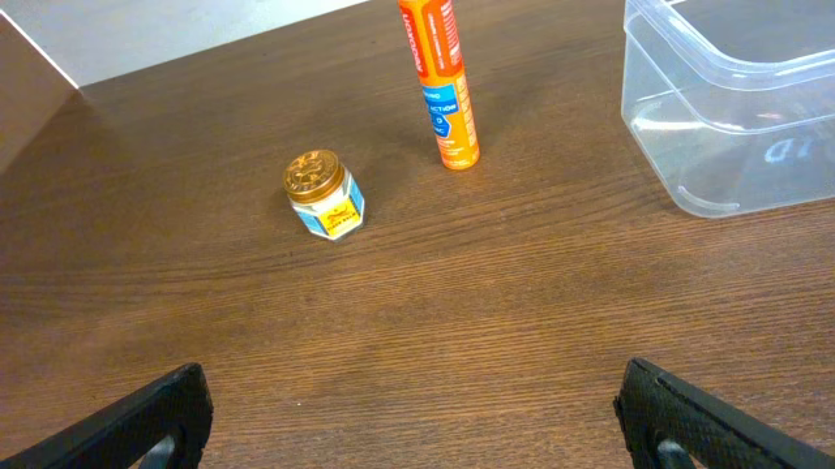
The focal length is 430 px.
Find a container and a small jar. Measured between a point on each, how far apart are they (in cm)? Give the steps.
Container: at (445, 80), depth ≈ 25.1 cm
Small jar: at (320, 184), depth ≈ 26.1 cm
Difference in the image plane ≈ 9.8 cm
Depth difference = 26.1 - 25.1 = 1.0 cm
Distance = sqrt(difference in the image plane^2 + depth difference^2) = sqrt(9.8^2 + 1.0^2) = 9.9 cm
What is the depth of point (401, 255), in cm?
27.2
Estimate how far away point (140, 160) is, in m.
0.44
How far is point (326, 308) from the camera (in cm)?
26.2
